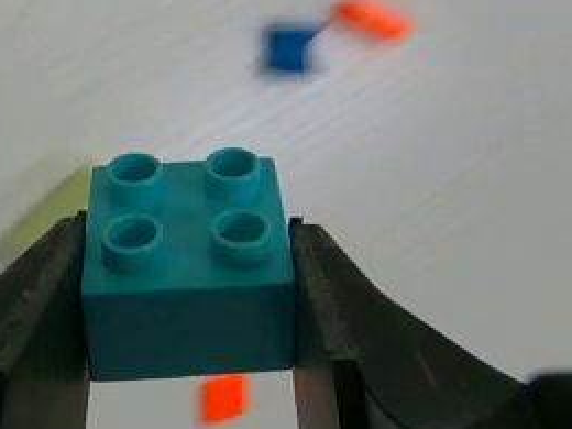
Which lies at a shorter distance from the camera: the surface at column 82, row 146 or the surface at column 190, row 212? The surface at column 190, row 212
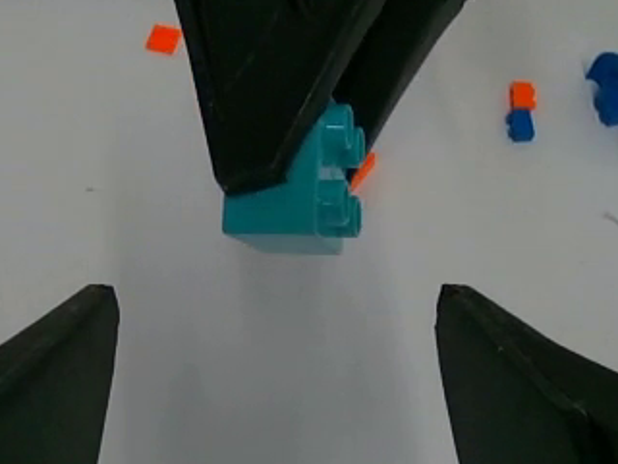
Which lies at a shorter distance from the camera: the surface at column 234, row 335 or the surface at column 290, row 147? The surface at column 290, row 147
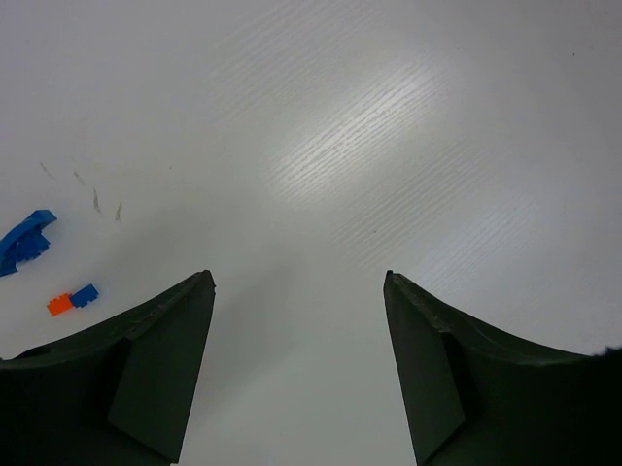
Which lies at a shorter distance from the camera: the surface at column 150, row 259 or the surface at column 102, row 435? The surface at column 102, row 435
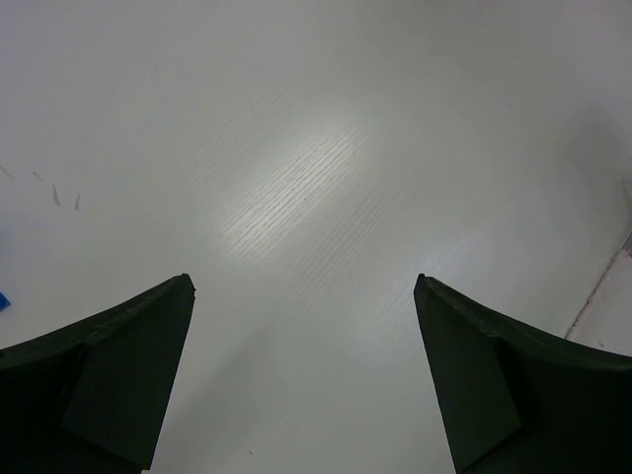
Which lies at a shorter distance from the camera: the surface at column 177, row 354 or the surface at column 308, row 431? The surface at column 177, row 354
